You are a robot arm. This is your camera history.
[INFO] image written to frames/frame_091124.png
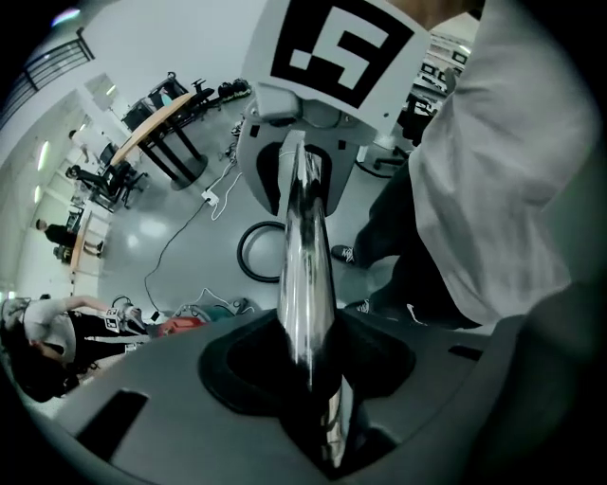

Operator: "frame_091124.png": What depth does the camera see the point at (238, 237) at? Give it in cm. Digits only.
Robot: 103.9
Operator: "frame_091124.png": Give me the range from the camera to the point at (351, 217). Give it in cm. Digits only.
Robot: 103.9
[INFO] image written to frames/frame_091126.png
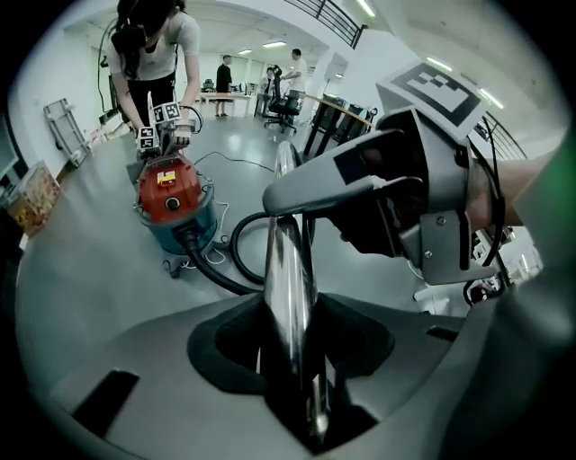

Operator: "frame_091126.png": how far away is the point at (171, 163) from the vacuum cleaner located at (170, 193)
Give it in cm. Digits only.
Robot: 14.2
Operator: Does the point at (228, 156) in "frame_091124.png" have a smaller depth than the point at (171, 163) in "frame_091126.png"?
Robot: no
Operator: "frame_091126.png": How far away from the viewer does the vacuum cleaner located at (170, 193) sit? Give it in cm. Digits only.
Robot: 34.0
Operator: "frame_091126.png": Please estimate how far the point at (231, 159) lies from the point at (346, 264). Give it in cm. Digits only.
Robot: 144.8
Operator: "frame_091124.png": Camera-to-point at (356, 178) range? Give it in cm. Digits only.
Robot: 116.1
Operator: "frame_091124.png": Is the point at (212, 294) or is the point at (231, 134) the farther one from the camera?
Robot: point at (231, 134)
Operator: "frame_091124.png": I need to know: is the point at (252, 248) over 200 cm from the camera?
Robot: no
